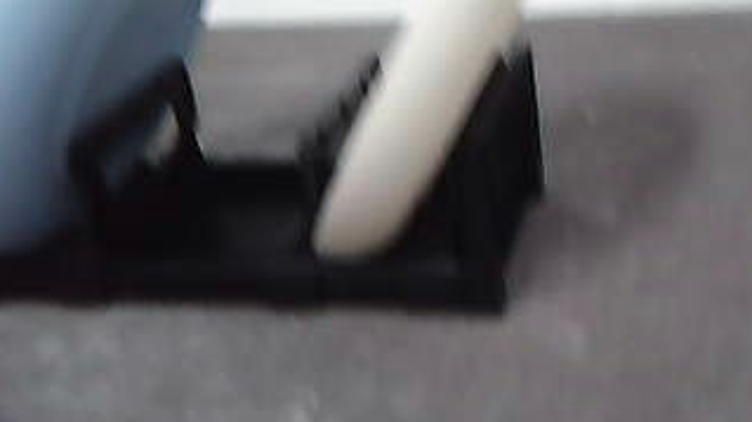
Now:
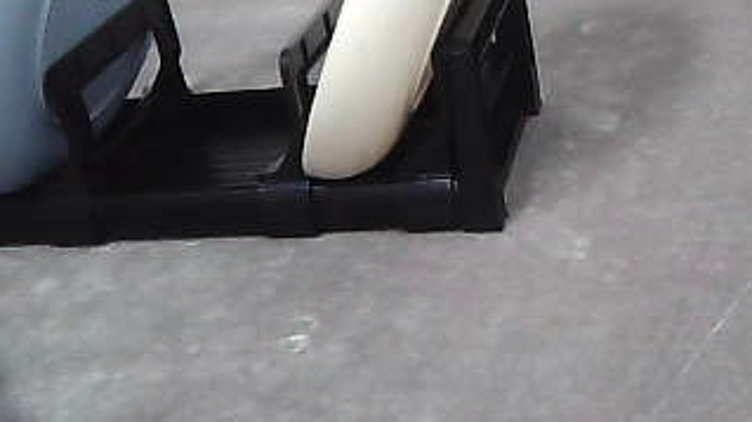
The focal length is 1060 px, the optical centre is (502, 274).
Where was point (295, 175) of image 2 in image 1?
[305, 255]
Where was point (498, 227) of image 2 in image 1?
[498, 314]
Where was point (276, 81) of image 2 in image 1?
[291, 157]
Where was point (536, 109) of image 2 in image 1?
[539, 197]
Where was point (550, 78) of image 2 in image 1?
[554, 166]
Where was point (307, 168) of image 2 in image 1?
[320, 253]
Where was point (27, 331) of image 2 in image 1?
[30, 392]
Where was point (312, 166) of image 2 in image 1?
[326, 252]
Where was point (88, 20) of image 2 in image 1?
[112, 92]
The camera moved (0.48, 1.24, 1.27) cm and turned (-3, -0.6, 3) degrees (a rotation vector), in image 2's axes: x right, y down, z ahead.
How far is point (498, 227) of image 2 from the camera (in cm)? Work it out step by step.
Match in image 1: (498, 314)
Lens distortion: small
With the camera's turn undone = (498, 314) rotated by (3, 0.6, -3) degrees = (510, 258)
Disparity in y = 258 - 227 = 31 px
Pixels from centre = 258 - 274 = -16 px
Depth = (focal length * move down - pixels from centre * move ahead) / disparity = (1060 * 1.24 - (-16) * 1.27) / 31 = (1314.4 - (-20.32)) / 31 = 1334.72 / 31 = 43.1 cm
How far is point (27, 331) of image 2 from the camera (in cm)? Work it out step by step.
Match in image 1: (30, 392)
Lens distortion: small
With the camera's turn undone = (30, 392) rotated by (3, 0.6, -3) degrees = (51, 360)
Disparity in y = 360 - 331 = 29 px
Pixels from centre = 360 - 274 = 86 px
Depth = (focal length * move down - pixels from centre * move ahead) / disparity = (1060 * 1.24 - 86 * 1.27) / 29 = (1314.4 - 109.22) / 29 = 1205.18 / 29 = 41.6 cm
